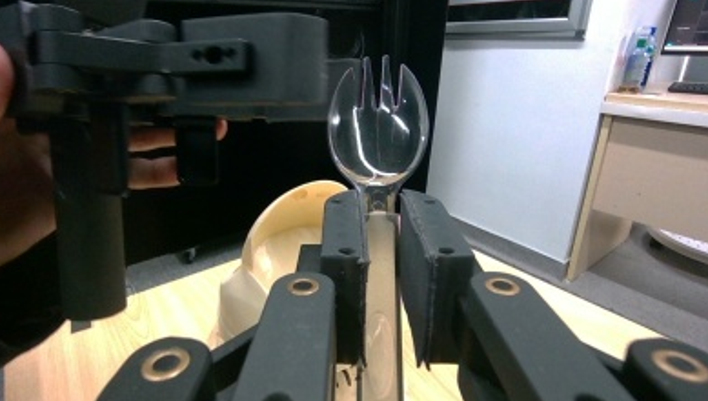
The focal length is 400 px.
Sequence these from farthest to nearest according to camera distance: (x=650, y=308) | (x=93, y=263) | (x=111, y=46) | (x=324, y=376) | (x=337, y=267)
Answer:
(x=650, y=308), (x=93, y=263), (x=111, y=46), (x=337, y=267), (x=324, y=376)

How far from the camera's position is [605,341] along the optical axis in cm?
45.3

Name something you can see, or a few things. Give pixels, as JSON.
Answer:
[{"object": "clear plastic spork", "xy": [377, 132]}]

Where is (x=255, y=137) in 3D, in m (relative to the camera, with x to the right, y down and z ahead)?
(-0.403, -0.257, 1.612)

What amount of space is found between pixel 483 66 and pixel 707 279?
47.74 inches

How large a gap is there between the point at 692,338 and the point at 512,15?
1.25 metres

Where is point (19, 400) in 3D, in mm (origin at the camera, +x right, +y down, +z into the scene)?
(-331, 197, 384)

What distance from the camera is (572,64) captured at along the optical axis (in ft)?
4.49

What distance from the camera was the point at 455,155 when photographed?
1.87m

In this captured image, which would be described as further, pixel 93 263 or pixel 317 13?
pixel 317 13

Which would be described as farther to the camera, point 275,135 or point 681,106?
point 275,135

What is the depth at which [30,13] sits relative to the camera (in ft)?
0.32

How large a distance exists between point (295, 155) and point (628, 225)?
5.075ft

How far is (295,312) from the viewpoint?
6.3 centimetres

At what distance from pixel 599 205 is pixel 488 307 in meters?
1.63

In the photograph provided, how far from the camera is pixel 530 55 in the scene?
1.47 meters

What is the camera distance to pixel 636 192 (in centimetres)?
133.6

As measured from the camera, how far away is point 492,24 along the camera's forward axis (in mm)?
1537
